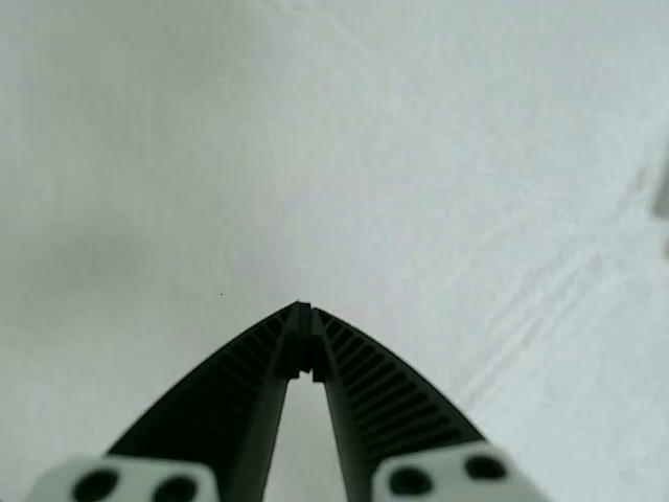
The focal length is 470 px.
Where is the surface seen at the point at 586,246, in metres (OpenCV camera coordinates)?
(0.113, -0.002, 0.213)

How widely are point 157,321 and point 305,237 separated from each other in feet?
0.275

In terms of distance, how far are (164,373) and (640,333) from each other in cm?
22.7

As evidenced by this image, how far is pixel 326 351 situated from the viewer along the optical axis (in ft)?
0.363

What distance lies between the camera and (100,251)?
22.6 centimetres

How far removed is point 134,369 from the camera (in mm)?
235

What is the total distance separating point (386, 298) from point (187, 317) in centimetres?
9.6

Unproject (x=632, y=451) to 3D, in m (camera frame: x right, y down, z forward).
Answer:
(0.145, 0.097, 0.229)

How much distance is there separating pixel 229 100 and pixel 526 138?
0.132 m

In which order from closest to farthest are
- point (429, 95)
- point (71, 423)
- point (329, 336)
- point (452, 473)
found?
point (452, 473)
point (329, 336)
point (429, 95)
point (71, 423)

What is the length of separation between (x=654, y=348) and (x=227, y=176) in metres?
0.213

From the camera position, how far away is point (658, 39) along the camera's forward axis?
19.6 centimetres

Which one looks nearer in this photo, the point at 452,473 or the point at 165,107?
the point at 452,473

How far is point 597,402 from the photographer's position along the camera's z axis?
226mm

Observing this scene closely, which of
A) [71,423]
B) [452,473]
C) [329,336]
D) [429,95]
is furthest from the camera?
[71,423]

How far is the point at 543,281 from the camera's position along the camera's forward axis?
217 mm

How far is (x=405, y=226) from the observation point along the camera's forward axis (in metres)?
0.216

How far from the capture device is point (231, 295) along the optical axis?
22.6 centimetres

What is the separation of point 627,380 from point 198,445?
21.6 cm

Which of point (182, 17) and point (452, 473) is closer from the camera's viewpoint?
point (452, 473)

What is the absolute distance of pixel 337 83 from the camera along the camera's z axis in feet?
0.681

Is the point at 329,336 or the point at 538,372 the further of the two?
the point at 538,372

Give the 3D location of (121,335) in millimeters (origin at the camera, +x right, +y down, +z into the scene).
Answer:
(-104, 41, 232)
